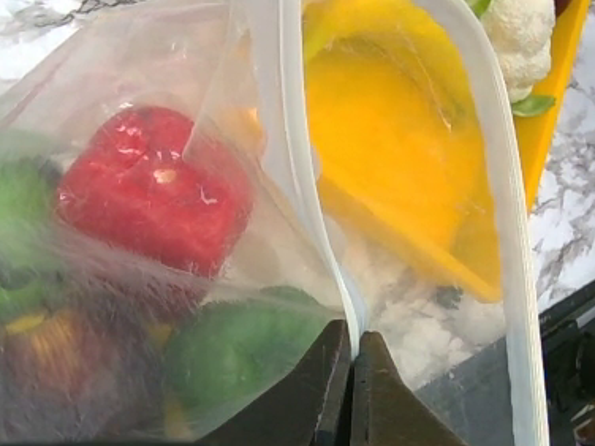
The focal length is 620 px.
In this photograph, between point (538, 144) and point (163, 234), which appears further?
point (538, 144)

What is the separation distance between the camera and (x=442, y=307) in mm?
493

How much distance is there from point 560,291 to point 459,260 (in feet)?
0.576

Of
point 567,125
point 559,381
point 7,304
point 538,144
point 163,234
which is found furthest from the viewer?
point 567,125

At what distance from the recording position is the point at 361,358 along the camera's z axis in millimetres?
120

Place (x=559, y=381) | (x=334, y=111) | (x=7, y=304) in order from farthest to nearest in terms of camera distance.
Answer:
(x=559, y=381) > (x=334, y=111) > (x=7, y=304)

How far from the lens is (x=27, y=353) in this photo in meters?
0.261

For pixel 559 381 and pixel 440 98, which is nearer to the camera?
pixel 440 98

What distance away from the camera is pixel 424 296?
1.590 ft

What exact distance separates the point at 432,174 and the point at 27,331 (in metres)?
0.321

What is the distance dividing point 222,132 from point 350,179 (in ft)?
0.610

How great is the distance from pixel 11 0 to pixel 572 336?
522 millimetres

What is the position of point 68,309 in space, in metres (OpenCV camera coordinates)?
(-0.091, 0.035, 0.260)

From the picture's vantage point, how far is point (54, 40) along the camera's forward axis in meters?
0.357

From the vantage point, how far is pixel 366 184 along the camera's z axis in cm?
45.2

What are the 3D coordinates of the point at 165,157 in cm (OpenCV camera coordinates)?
(-5.1, -2.6, 25.6)

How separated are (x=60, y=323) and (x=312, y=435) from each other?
20.3 centimetres

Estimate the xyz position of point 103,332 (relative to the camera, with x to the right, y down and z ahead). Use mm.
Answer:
(-77, 44, 257)

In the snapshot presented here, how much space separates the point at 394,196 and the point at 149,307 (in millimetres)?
253

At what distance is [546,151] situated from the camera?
0.496m

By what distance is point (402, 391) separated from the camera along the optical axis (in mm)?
100

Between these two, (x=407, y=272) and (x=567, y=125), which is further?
(x=567, y=125)

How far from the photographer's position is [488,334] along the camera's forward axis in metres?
0.521
